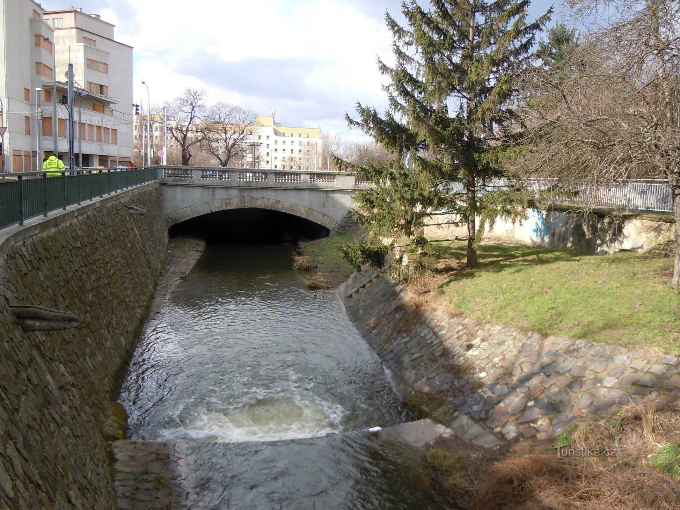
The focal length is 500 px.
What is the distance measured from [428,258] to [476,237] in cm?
144

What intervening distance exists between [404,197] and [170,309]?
8815 mm

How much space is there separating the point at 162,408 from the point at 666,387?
345 inches

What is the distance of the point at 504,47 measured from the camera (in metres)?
12.8

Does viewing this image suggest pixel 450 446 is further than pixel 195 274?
No

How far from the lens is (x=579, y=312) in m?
10.2

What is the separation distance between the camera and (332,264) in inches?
958

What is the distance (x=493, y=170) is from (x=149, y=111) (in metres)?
36.7

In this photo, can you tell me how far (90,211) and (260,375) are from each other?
19.5ft

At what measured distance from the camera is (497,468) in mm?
7141

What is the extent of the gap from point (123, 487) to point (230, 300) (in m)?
11.6

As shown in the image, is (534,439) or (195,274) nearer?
(534,439)

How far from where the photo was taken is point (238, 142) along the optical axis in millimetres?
54562

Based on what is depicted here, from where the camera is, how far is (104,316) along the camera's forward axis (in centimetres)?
1081

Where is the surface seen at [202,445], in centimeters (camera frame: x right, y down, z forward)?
(-231, 320, 848)

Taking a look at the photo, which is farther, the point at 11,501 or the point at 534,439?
the point at 534,439

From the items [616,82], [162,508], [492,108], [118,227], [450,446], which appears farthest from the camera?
[118,227]

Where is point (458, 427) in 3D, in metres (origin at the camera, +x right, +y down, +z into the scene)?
(2.08, 3.03, 8.88)

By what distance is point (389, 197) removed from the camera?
14.3 m

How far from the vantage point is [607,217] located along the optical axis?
50.5ft

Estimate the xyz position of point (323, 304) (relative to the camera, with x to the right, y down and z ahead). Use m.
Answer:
(-0.62, 1.80, 18.50)

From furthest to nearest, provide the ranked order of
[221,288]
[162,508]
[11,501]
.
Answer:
[221,288], [162,508], [11,501]

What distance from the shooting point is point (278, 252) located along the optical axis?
99.2 feet
